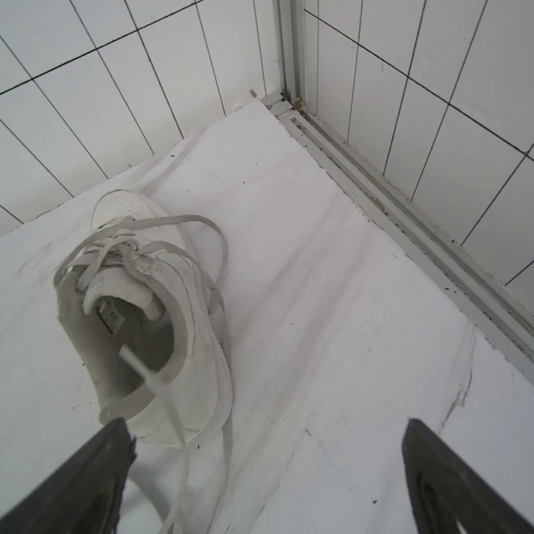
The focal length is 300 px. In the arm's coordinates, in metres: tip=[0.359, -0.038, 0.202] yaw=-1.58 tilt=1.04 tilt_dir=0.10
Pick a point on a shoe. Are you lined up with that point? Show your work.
Shoe: at (138, 298)
Going straight down, the gripper lands at: (306, 458)
Gap right in the image ~ -0.115 m
Gap up in the image ~ 0.093 m
Image right, in the arm's axes = (cos(yaw), sin(yaw)) = (cos(-1.58), sin(-1.58)) = (-0.009, -1.000)
Image up, in the arm's axes = (-sin(yaw), cos(yaw)) = (1.000, -0.009)
Move = gap right * image right + gap up * image up = -0.115 * (-0.009, -1.000) + 0.093 * (1.000, -0.009) = (0.094, 0.114) m
Goal = tip + move = (0.359, -0.038) + (0.094, 0.114) = (0.453, 0.076) m
Length of the move = sqrt(0.094**2 + 0.114**2) = 0.148 m
Lined up (within 0.02 m)? 0.148 >= 0.02, so no
